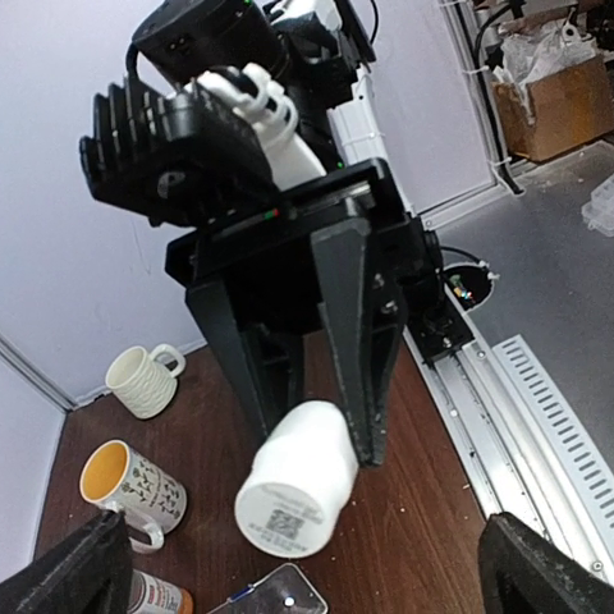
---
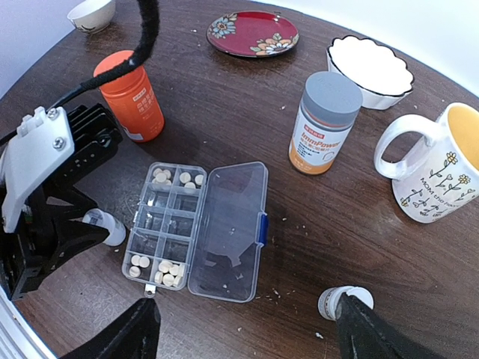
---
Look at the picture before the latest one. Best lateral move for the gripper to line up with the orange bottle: left.
